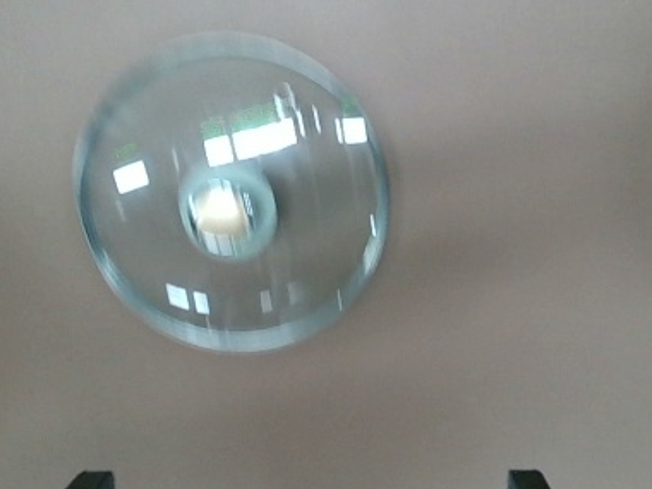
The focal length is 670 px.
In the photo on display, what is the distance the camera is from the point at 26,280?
0.541 metres

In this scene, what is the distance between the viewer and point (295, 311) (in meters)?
0.543

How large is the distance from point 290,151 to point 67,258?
19.8 cm

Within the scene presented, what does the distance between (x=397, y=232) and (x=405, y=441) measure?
0.618ft

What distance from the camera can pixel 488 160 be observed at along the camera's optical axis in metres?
0.506

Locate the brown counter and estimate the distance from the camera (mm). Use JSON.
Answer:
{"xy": [575, 40], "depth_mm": 480}

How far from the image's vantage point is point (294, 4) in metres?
0.477

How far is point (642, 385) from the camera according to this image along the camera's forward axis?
1.829 feet

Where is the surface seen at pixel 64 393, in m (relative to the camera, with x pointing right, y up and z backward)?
(-0.219, -0.125, -0.569)

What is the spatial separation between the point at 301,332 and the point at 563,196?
23.6cm

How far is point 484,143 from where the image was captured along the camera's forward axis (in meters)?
0.503

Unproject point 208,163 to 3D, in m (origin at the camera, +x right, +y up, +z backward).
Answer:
(-0.089, 0.061, -0.508)

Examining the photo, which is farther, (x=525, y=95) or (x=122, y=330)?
(x=122, y=330)

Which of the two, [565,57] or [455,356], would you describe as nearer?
[565,57]

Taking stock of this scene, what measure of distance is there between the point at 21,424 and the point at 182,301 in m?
0.184

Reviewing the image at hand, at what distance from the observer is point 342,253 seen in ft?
1.731

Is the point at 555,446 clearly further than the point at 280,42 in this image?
Yes

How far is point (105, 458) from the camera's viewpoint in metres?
0.586
